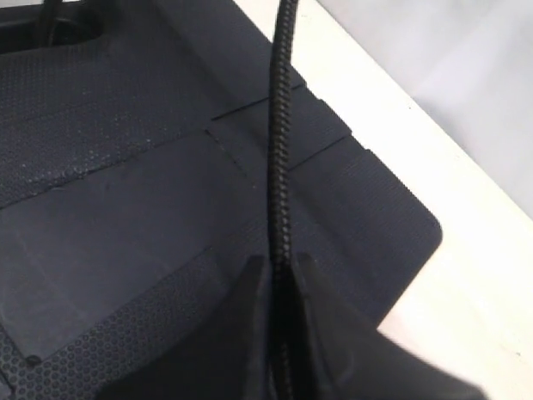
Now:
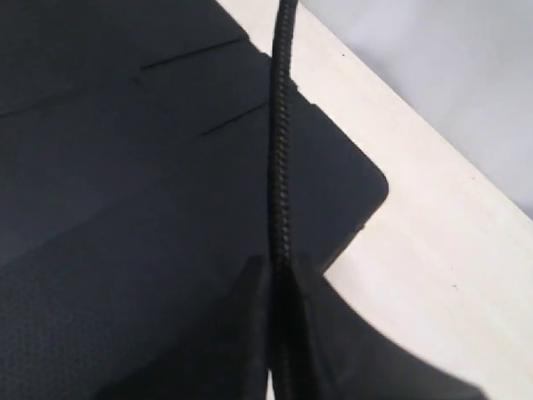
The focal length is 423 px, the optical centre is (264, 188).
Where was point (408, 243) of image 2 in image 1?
[465, 302]
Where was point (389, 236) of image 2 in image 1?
[445, 292]
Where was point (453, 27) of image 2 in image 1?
[524, 89]
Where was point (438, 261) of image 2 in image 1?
[496, 324]
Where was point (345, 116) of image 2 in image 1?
[407, 167]
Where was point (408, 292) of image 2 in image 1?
[462, 353]
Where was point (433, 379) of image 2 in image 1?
on the gripper
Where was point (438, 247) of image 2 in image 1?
[497, 309]
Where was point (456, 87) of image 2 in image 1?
[525, 148]
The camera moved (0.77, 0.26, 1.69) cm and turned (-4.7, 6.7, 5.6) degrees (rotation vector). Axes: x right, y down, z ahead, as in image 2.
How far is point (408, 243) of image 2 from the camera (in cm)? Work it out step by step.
In image 1: (465, 302)
Lens distortion: small
Without the rotation = (465, 302) rotated by (4.7, -6.7, -5.6) degrees = (412, 245)
Shift in x = 412 - 408 = 4 px, too small to triangulate
Estimated depth ≈ 30.1 cm
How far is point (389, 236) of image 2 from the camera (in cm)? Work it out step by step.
In image 1: (445, 292)
Lens distortion: small
Without the rotation = (445, 292) rotated by (4.7, -6.7, -5.6) degrees = (394, 238)
Shift in x = 394 - 389 = 5 px, too small to triangulate
Estimated depth ≈ 29.4 cm
